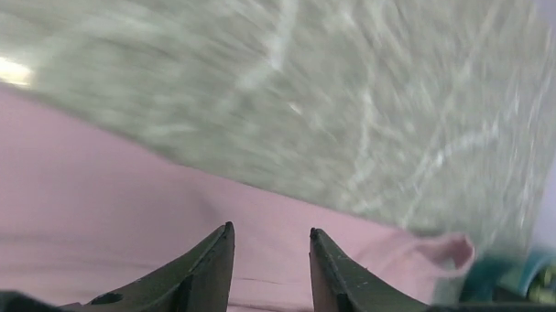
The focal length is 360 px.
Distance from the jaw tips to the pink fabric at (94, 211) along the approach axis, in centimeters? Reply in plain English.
Looking down the gripper's axis, the fingertips are behind the pink fabric at (94, 211) by 5.4 centimeters.

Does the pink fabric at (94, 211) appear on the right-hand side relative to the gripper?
no

